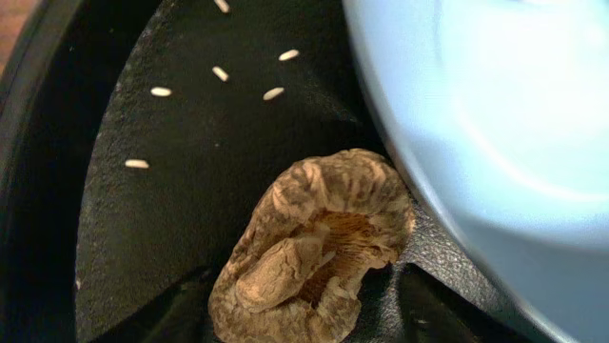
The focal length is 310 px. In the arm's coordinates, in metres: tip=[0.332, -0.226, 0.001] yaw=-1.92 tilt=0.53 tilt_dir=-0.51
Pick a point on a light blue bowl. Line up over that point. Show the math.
Light blue bowl: pixel (495, 143)
Spot straight below the gripper: (303, 281)
Error right in the picture ≈ 0.070 m
Error up in the picture ≈ 0.046 m
Picture right, in the arm's axes = (cos(yaw), sin(yaw)) = (cos(-1.92), sin(-1.92)) = (-0.342, -0.940)
Picture up, in the arm's axes = (-sin(yaw), cos(yaw)) = (0.940, -0.342)
Move = error right · picture right + error up · picture up = 0.070 · (-0.342, -0.940) + 0.046 · (0.940, -0.342) = (0.019, -0.082) m
Goal = tip + move = (0.332, -0.226) + (0.019, -0.082) = (0.351, -0.308) m
Length of the move = √(0.019² + (-0.082)²) = 0.084 m
Lined up before the move (within 0.02 m)? 0.084 ≥ 0.02, so no
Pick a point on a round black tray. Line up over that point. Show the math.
Round black tray: pixel (190, 199)
Spot straight below the gripper: (303, 281)
Error right in the picture ≈ -0.038 m
Error up in the picture ≈ 0.025 m
Picture right, in the arm's axes = (cos(yaw), sin(yaw)) = (cos(-1.92), sin(-1.92)) = (-0.342, -0.940)
Picture up, in the arm's axes = (-sin(yaw), cos(yaw)) = (0.940, -0.342)
Move = error right · picture right + error up · picture up = -0.038 · (-0.342, -0.940) + 0.025 · (0.940, -0.342) = (0.036, 0.027) m
Goal = tip + move = (0.332, -0.226) + (0.036, 0.027) = (0.368, -0.199) m
Length of the move = √(0.036² + 0.027²) = 0.045 m
Lined up before the move (within 0.02 m)? 0.045 ≥ 0.02, so no
